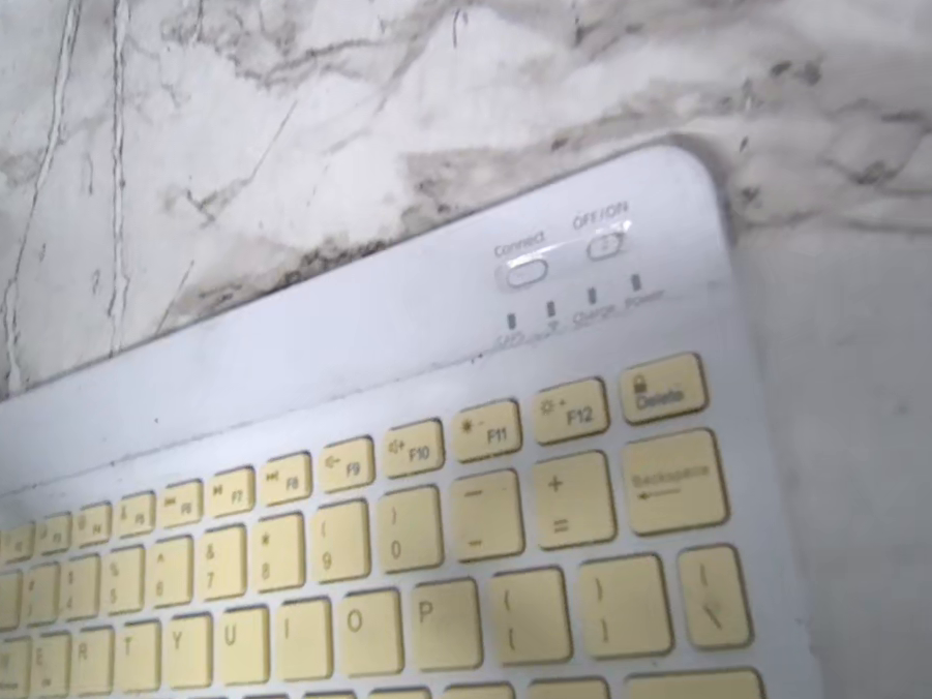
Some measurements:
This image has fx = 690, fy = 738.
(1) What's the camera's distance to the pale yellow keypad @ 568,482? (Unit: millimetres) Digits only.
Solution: 118
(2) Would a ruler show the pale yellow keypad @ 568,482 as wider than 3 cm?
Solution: no
